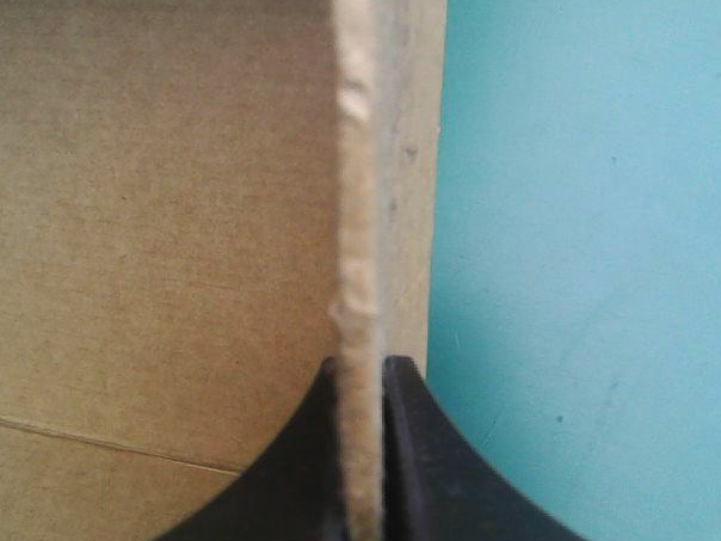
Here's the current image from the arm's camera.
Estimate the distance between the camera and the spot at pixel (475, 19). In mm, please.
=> about 429 mm
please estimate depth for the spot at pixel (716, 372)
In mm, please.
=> about 338 mm
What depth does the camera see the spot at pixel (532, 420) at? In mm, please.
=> about 359 mm
